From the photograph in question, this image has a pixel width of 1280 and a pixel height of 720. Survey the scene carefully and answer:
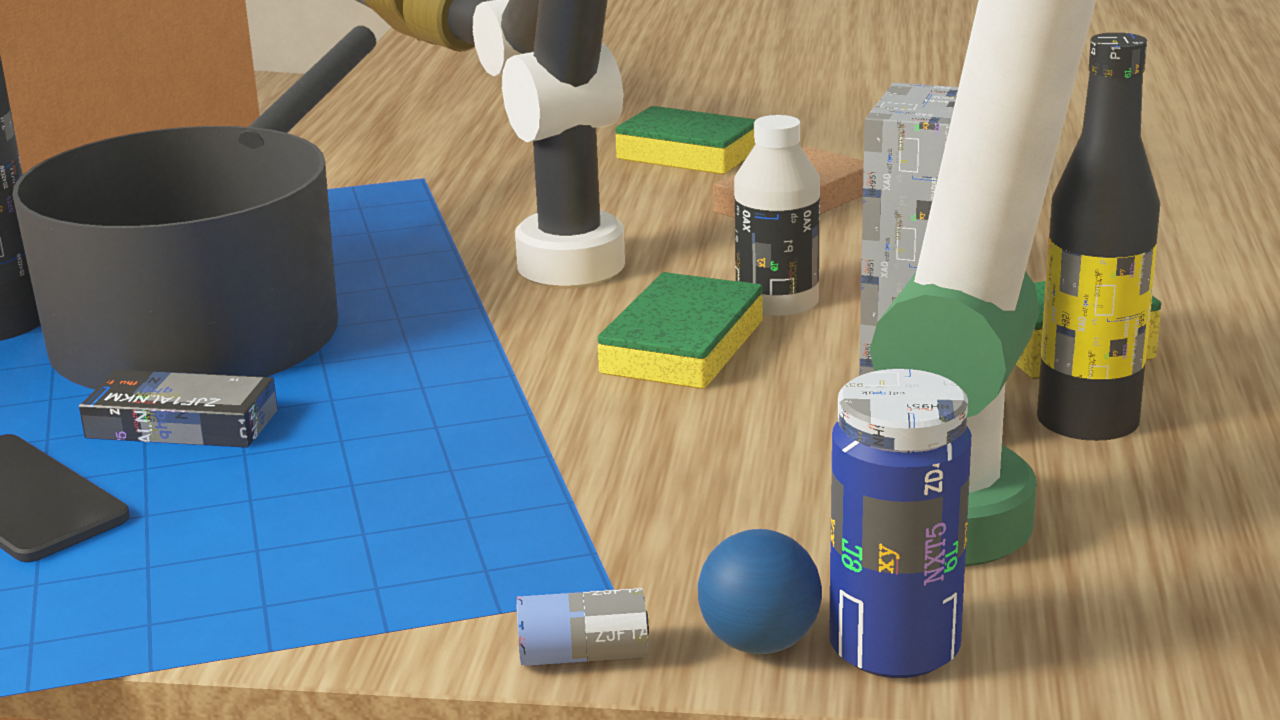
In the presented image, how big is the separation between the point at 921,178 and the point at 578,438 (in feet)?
0.842

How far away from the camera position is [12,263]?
123.6 centimetres

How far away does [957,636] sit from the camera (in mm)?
863

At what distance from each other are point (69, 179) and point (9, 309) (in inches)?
3.83

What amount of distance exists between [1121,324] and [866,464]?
0.291 m

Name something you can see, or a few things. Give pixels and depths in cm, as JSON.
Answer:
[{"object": "box", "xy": [179, 408], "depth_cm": 109.3}, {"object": "ball", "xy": [759, 591], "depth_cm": 84.9}]

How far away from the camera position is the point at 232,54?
246.6 cm

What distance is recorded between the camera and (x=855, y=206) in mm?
1432

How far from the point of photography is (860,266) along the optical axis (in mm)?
1321

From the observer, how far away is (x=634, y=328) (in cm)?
116.8

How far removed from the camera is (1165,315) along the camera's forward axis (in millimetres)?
1227

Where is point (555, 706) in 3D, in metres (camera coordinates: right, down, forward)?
(-0.039, 0.162, 0.854)

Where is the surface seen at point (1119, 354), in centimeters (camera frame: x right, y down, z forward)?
(27.4, -0.3, 104.6)

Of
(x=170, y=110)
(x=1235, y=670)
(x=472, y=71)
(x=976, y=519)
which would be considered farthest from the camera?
(x=170, y=110)

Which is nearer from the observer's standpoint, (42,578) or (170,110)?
(42,578)

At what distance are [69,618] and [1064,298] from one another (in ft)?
1.864

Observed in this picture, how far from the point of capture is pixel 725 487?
1.033 meters

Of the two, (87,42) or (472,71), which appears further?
(87,42)
